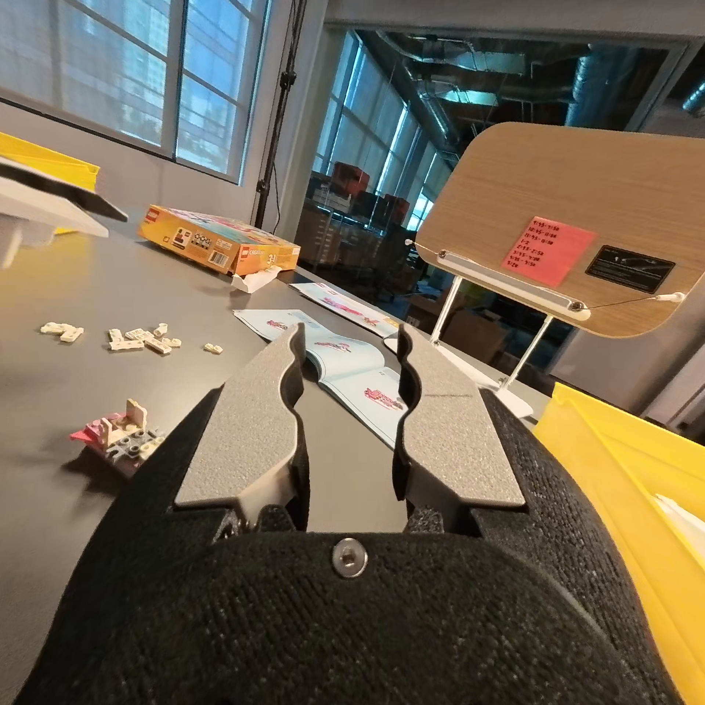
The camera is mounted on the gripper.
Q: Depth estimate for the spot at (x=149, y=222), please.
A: 53.1 centimetres
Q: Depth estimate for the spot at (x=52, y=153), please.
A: 45.1 centimetres
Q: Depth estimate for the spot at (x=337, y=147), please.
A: 415.1 centimetres
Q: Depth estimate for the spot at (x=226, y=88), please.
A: 284.8 centimetres
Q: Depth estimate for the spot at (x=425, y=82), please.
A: 388.9 centimetres
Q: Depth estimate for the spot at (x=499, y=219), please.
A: 43.6 centimetres
